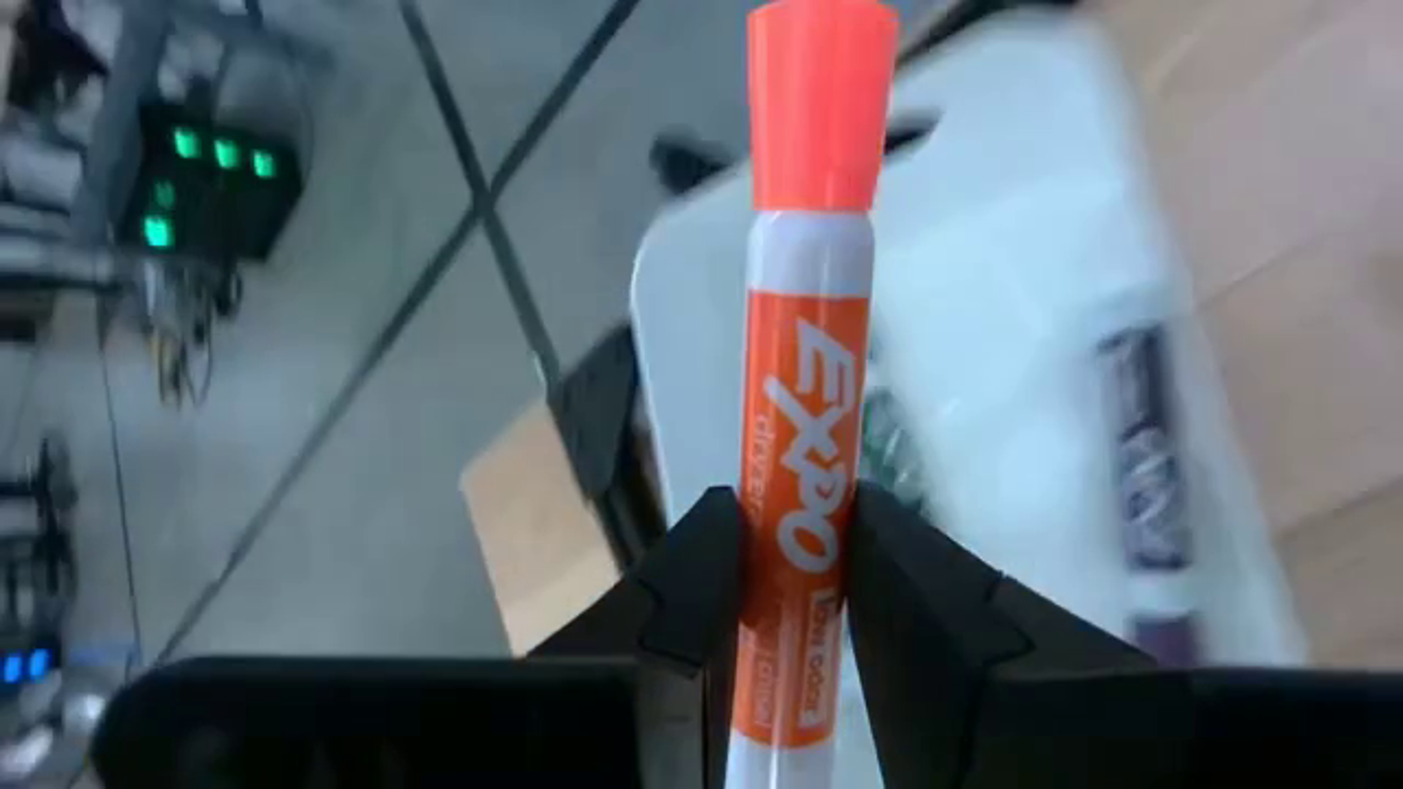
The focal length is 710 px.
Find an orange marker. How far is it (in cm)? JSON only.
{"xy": [820, 40], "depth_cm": 8.2}
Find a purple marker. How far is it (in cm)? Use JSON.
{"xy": [1132, 353], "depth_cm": 20.6}
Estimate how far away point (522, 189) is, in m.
1.918
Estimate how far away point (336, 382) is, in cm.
251.5
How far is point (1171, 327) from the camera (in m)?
0.208
